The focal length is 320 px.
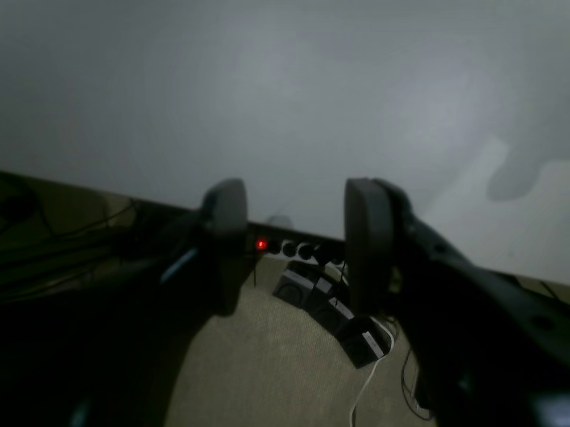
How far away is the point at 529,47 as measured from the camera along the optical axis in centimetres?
16.0

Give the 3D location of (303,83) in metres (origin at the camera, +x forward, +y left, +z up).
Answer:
(0.172, -0.010, 0.069)

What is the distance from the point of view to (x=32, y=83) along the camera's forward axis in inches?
7.20

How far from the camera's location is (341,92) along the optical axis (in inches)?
6.69

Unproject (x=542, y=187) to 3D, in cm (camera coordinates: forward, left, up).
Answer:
(16.1, -13.5, 1.4)

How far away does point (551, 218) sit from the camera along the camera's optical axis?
0.530 ft

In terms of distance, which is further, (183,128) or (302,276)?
(302,276)

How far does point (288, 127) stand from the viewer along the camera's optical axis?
0.173 m

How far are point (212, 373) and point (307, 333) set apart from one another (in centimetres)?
32.0

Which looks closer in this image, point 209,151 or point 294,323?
point 209,151

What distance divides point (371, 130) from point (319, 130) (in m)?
0.028

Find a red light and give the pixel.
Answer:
[262, 244]

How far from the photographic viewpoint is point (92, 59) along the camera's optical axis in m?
0.181

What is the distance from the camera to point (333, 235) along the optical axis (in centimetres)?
16.9

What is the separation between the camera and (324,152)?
6.73 inches

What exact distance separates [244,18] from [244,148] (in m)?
0.070

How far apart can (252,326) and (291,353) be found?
142 mm
